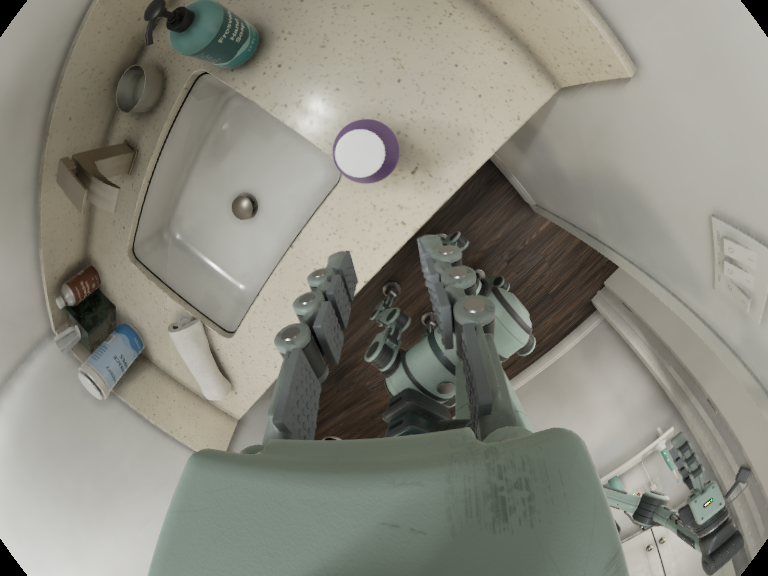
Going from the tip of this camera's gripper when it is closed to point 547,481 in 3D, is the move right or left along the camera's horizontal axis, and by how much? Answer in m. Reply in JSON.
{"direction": "right", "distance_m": 0.023}

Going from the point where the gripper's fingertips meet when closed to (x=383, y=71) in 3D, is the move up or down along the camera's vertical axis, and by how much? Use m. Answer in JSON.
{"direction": "up", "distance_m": 0.289}

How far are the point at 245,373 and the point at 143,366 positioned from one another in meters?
0.37

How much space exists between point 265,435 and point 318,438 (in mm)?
2559

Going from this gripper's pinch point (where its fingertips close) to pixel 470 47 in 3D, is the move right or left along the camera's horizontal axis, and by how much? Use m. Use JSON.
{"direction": "right", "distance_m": 0.120}

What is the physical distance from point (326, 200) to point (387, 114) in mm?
155

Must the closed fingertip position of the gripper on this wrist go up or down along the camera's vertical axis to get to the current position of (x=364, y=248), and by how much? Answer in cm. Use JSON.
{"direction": "up", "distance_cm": 5.5}

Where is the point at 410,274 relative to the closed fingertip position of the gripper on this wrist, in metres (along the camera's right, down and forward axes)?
(0.131, -0.060, 1.224)

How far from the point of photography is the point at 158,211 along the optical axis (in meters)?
0.47

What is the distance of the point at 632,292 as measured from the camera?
3.762ft

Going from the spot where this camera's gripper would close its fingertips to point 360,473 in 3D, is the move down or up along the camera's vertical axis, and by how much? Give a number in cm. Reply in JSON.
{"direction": "down", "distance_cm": 3.7}

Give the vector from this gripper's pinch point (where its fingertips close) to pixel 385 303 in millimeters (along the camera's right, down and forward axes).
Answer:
(6, 79, 1140)

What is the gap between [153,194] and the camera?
41.3 centimetres

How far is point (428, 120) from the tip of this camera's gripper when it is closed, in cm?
29.6

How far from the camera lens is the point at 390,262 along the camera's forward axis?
134.3 centimetres

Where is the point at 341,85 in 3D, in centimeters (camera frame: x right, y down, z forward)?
(-5.9, -27.9, 30.7)

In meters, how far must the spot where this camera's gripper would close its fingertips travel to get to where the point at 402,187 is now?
0.27

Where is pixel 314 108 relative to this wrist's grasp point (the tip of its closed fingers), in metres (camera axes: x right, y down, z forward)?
(-0.099, -0.245, 0.173)

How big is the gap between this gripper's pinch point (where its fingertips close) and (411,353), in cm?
80.5

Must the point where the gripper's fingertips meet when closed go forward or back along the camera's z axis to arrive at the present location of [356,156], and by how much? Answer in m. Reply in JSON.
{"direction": "forward", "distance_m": 0.040}
